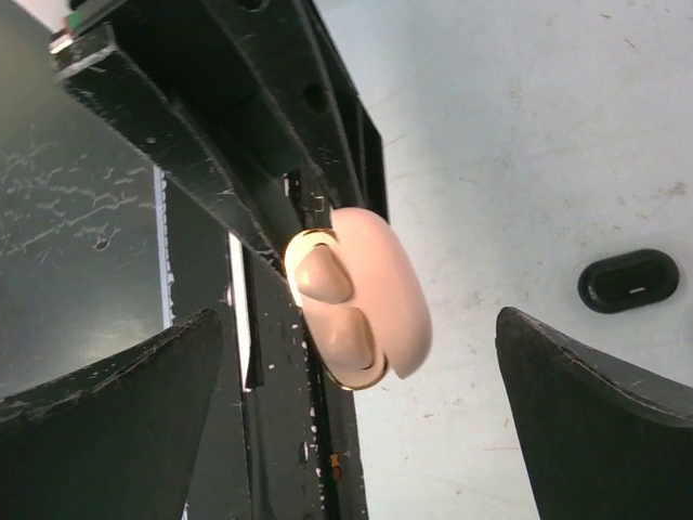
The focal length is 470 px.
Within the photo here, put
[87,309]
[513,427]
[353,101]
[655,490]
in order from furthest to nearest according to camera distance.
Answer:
[87,309] → [513,427] → [353,101] → [655,490]

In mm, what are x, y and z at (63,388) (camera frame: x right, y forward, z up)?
(-52, 86, -24)

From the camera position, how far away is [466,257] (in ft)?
1.206

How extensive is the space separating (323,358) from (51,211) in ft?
1.411

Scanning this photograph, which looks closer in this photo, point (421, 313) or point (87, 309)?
point (421, 313)

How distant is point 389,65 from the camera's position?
40.5cm

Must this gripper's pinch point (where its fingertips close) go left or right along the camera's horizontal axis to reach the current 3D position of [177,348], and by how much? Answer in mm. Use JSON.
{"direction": "left", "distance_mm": 44}

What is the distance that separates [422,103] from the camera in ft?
1.290

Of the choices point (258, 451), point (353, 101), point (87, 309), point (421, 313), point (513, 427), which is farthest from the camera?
point (87, 309)

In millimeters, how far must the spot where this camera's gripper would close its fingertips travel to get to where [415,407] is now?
238

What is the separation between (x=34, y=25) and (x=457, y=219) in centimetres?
49.2

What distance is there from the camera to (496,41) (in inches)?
15.18

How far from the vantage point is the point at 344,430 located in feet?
1.235

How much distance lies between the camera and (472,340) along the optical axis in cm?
35.8

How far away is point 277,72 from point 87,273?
1.270ft

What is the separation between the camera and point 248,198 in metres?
0.156

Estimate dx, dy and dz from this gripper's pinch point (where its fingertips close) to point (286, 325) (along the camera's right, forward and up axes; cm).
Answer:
(-5.3, 24.3, -3.7)

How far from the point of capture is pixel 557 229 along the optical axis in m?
0.354

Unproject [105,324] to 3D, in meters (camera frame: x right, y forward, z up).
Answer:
(-0.220, 0.429, -0.059)

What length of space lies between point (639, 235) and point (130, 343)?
43.0 cm

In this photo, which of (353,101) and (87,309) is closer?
(353,101)

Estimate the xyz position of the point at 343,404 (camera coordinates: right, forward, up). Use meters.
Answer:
(-0.002, 0.379, -0.118)

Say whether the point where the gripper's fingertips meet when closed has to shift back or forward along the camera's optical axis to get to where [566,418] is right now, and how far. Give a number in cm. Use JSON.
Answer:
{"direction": "back", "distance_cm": 5.4}

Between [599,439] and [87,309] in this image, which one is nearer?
[599,439]

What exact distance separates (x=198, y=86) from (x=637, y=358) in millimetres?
339

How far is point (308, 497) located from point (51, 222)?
0.353 meters

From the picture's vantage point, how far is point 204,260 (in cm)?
41.5
